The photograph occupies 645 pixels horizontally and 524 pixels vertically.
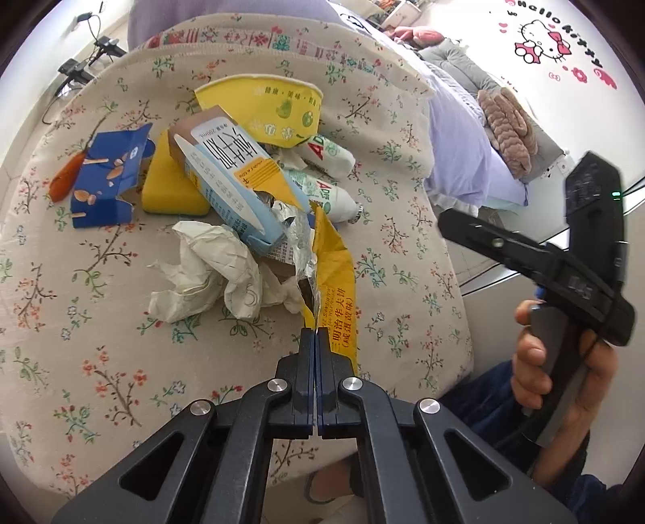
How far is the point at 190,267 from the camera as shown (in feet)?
0.458

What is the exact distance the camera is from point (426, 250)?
33.0 centimetres

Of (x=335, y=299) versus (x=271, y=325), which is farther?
(x=271, y=325)

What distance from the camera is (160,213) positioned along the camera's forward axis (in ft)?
0.556

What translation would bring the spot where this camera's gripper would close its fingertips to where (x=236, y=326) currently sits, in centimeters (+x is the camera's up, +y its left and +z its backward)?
(-0.6, 5.9, -4.6)

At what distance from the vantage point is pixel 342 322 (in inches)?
4.93

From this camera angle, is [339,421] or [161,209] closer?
[339,421]

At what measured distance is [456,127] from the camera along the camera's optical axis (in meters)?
0.451

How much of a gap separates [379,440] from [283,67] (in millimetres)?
300

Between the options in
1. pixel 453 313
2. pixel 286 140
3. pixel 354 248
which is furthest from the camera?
pixel 453 313

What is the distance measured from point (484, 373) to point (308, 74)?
447 mm

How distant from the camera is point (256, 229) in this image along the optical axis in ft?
0.495

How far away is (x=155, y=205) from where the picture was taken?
157mm

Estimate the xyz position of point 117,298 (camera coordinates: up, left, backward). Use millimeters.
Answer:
(-19, 144, -136)

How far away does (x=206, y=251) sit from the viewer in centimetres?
13.1

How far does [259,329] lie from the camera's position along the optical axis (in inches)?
7.26

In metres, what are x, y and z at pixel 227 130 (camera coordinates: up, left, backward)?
(0.102, 0.064, -0.150)

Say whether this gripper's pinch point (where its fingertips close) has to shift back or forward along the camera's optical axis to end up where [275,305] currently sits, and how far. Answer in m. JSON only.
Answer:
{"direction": "forward", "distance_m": 0.067}

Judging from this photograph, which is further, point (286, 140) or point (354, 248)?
point (354, 248)

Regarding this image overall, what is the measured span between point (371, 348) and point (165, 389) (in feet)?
0.608

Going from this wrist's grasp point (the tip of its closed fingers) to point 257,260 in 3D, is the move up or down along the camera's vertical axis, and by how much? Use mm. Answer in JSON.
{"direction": "up", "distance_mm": 43}

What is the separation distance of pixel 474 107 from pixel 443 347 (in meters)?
1.436

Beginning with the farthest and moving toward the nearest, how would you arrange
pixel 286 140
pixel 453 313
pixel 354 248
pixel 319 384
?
pixel 453 313, pixel 354 248, pixel 286 140, pixel 319 384

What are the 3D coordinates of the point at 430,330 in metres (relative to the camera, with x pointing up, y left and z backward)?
(-0.073, -0.143, -0.279)

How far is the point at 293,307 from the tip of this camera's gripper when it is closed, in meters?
0.067

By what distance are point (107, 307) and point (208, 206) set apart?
0.368ft

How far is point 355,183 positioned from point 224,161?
0.200 meters
